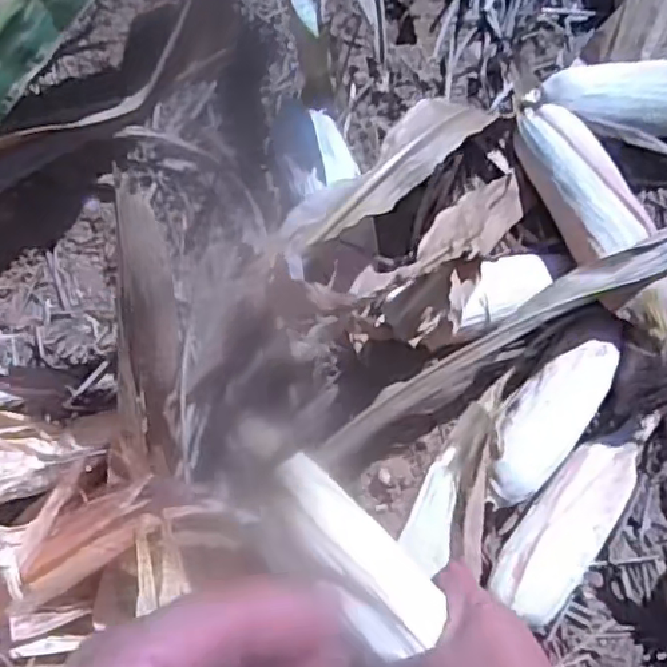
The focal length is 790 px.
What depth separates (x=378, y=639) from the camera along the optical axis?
46.7 centimetres

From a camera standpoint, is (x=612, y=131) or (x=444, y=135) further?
(x=612, y=131)

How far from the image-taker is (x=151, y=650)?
0.422ft

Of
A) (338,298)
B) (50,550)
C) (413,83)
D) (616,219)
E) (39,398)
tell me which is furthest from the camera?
(413,83)

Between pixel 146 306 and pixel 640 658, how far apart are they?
47.9 cm

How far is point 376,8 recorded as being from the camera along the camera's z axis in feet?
1.795

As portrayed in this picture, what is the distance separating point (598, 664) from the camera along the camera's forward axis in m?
0.620

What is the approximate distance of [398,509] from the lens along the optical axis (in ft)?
1.942

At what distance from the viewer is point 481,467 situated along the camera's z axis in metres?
0.583

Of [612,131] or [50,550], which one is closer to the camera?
[50,550]

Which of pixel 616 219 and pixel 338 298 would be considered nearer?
pixel 338 298

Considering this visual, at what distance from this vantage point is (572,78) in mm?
651

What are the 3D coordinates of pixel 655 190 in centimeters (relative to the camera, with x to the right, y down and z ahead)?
(27.5, -12.2, 69.5)

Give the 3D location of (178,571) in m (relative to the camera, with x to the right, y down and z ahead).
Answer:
(-0.080, 0.122, 0.403)

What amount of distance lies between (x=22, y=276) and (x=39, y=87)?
0.513ft

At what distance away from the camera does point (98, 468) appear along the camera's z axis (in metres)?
0.481

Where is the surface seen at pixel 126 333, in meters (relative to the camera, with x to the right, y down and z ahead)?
(-0.112, 0.000, 0.426)

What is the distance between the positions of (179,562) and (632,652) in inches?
15.98

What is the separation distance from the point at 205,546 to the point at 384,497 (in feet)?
0.689

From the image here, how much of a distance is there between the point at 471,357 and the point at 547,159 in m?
0.178

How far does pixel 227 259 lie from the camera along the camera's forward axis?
618 millimetres

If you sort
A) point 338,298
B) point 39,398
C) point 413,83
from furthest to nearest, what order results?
point 413,83, point 39,398, point 338,298

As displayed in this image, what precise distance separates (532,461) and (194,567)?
11.33 inches
